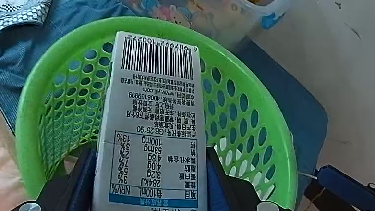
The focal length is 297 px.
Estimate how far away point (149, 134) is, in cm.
10.7
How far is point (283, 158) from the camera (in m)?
0.28
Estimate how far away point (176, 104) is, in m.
0.12
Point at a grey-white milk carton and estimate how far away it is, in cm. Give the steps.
Location: (149, 162)
Opposite edges: (96, 160), (206, 161)
Apparent span = √((206 - 96)² + (161 - 160)²) = 110 px
Real span ≈ 4.0 cm
Depth = focal length · real span / apparent span = 297 · 4.0 / 110 = 10.8 cm
